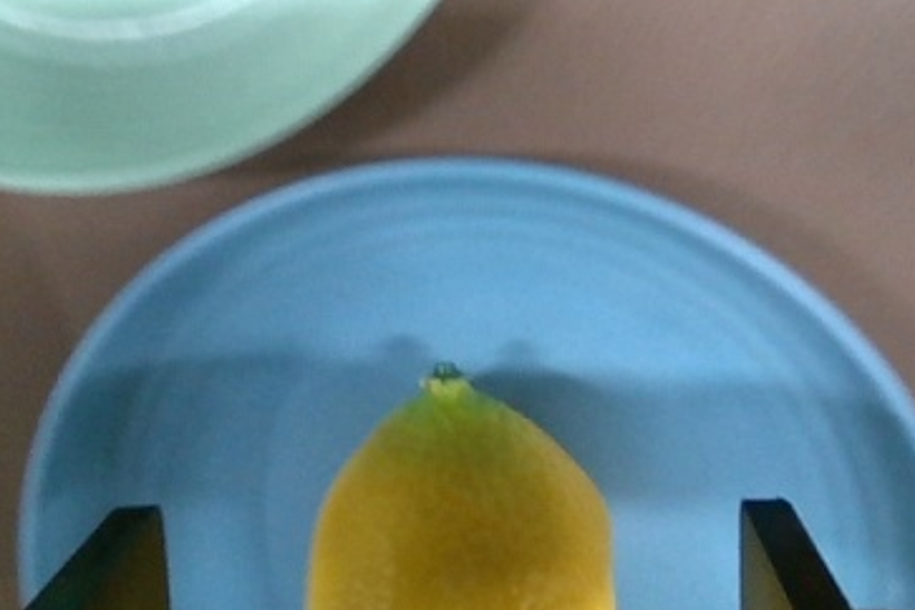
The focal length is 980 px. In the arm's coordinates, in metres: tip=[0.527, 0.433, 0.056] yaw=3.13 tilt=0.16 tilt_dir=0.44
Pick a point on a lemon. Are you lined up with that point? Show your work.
Lemon: at (460, 583)
Spot straight below the gripper: (460, 502)
Gap right in the image: about 0.001 m
Gap up in the image: about -0.009 m
Image right, in the arm's axes = (cos(yaw), sin(yaw)) = (cos(3.13), sin(3.13)) = (-1.000, 0.012)
Image up, in the arm's axes = (-sin(yaw), cos(yaw)) = (-0.012, -1.000)
Move = gap right * image right + gap up * image up = 0.001 * (-1.000, 0.012) + (-0.009) * (-0.012, -1.000) = (-0.001, 0.009) m
Target = tip + move = (0.527, 0.433) + (-0.001, 0.009) = (0.526, 0.442) m
Length of the move = sqrt((-0.001)^2 + 0.009^2) = 0.009 m
Lined up (within 0.02 m)? 0.009 < 0.02, so yes
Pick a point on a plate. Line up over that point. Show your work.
Plate: at (702, 381)
Spot straight below the gripper: (460, 502)
Gap right in the image: about 0.043 m
Gap up in the image: about 0.007 m
Image right, in the arm's axes = (cos(yaw), sin(yaw)) = (cos(3.13), sin(3.13)) = (-1.000, 0.012)
Image up, in the arm's axes = (-sin(yaw), cos(yaw)) = (-0.012, -1.000)
Move = gap right * image right + gap up * image up = 0.043 * (-1.000, 0.012) + 0.007 * (-0.012, -1.000) = (-0.043, -0.006) m
Target = tip + move = (0.527, 0.433) + (-0.043, -0.006) = (0.484, 0.427) m
Length of the move = sqrt((-0.043)^2 + (-0.006)^2) = 0.043 m
Lined up before the move (within 0.02 m)? 0.043 >= 0.02, so no
